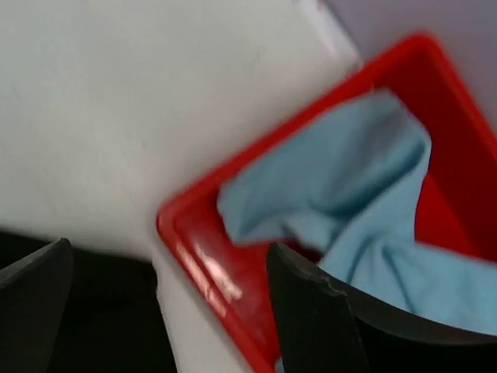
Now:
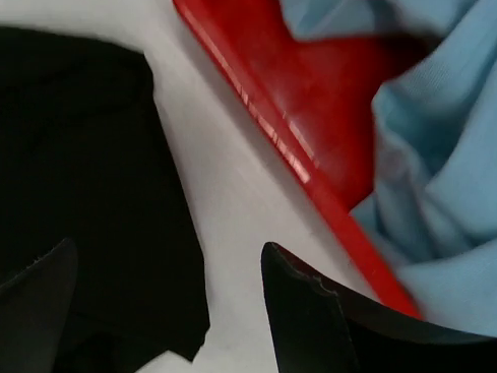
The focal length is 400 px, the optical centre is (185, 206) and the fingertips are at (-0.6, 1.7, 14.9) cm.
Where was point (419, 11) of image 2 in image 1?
[308, 235]
